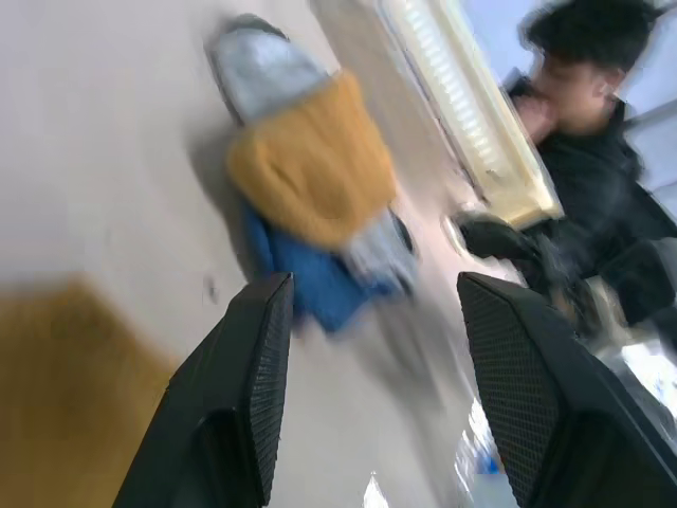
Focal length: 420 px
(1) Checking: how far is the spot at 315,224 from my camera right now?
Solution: The depth is 190mm.
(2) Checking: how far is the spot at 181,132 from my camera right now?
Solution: The depth is 184mm.
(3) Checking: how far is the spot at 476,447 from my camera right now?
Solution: The depth is 280mm.
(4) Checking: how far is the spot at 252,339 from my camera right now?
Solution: The depth is 70mm.
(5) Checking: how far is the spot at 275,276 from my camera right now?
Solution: The depth is 102mm.
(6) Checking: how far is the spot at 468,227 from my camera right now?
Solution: The depth is 246mm.
